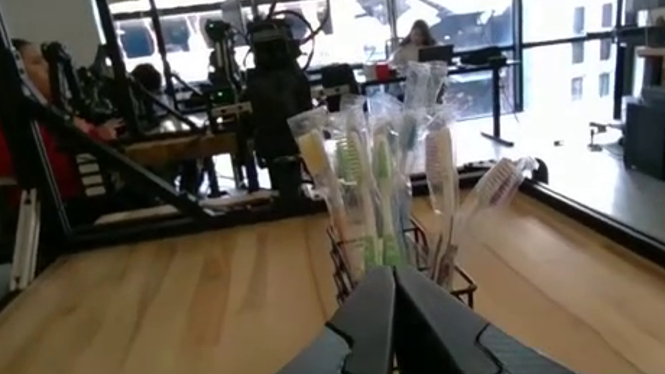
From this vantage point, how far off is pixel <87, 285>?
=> Roughly 23.7in.
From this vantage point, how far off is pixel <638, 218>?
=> Roughly 94.2in.
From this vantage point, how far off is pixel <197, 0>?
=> Roughly 163.7in.
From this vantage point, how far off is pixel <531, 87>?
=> Roughly 186.0in.
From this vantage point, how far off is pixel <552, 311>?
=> Roughly 16.2in.
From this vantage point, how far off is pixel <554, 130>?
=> Roughly 161.4in.
